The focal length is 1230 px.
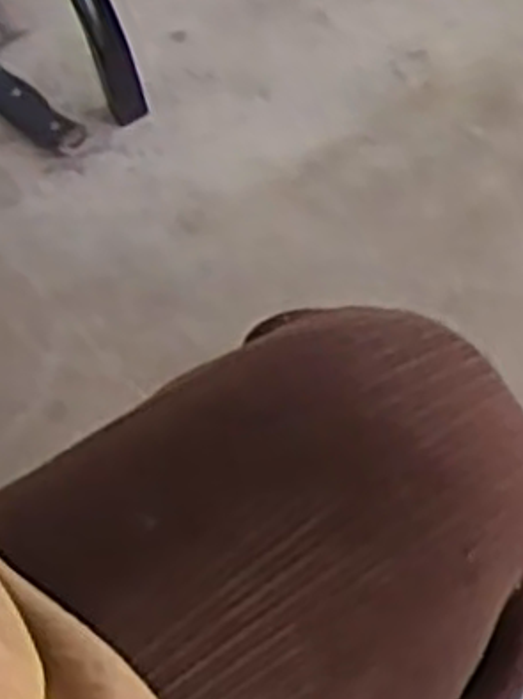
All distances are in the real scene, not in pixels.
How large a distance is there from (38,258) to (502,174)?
0.360 meters

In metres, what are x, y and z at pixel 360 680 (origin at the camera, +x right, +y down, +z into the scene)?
(0.030, 0.098, 0.368)

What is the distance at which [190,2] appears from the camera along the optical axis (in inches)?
40.62

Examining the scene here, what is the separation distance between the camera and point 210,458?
37.0 centimetres

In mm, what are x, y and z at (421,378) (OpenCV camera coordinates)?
(47, 9, 364)

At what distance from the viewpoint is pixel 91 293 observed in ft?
3.034

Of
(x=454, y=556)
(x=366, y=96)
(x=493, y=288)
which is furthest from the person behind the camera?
(x=366, y=96)

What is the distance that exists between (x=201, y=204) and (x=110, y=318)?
11.2cm

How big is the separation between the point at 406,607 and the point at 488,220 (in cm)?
59.5

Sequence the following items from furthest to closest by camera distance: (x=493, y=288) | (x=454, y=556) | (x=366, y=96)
(x=366, y=96)
(x=493, y=288)
(x=454, y=556)

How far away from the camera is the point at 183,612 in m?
0.369

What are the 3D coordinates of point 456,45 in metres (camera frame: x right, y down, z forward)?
(0.157, -0.244, 0.972)

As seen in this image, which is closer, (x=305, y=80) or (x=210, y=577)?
(x=210, y=577)

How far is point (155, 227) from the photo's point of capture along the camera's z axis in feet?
3.110

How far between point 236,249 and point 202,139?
105 millimetres

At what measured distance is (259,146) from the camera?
37.44 inches

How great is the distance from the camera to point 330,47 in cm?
100.6

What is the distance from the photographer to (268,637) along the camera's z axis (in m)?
0.365

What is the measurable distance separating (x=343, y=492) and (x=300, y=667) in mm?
55

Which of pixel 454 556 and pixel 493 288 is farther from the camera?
pixel 493 288

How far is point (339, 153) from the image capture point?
0.934 meters

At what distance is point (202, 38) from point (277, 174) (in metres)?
0.159

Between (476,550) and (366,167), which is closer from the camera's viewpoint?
(476,550)
